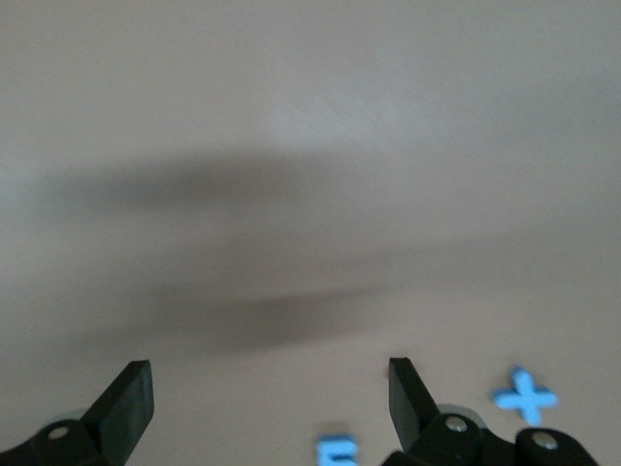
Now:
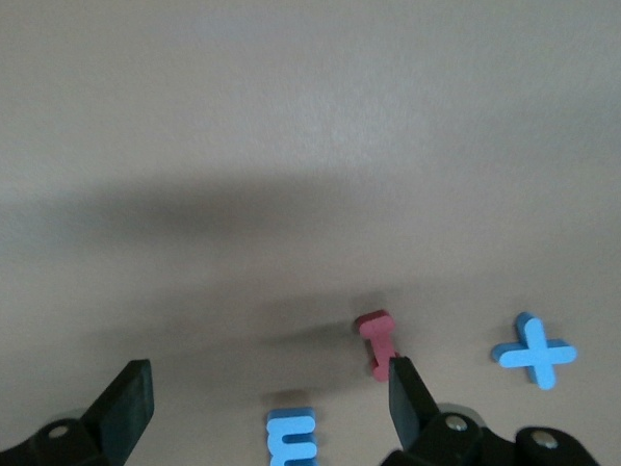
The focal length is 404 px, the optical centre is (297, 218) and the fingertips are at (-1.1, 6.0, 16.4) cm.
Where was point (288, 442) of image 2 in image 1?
[334, 460]
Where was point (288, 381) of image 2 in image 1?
[327, 406]
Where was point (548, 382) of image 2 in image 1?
[535, 420]
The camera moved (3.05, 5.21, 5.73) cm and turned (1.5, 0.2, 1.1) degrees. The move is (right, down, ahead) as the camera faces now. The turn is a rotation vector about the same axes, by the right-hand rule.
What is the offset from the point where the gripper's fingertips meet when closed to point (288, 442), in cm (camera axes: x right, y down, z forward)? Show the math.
Match in image 1: (334, 460)
Lens distortion: small
Without the rotation = (334, 460) rotated by (-1.5, -0.2, -1.1) degrees = (338, 474)
Parallax in x = 338 - 288 = 50 px
Pixels from centre = 338 - 297 = 41 px
Depth = (focal length * move right - pixels from centre * move ahead) / parallax = (404 * 3.05 - 41 * 5.73) / 50 = (1232.2 - 234.93) / 50 = 997.27 / 50 = 19.9 cm
Right of the camera ≈ -0.4 cm
Down from the camera ≈ 11.2 cm
Offset = (right, down, depth) - fingertips = (-0.4, 11.2, 19.9) - (-1.1, 6.0, 16.4) = (0.7, 5.2, 3.5) cm
Is that point where the fingertips would close? no
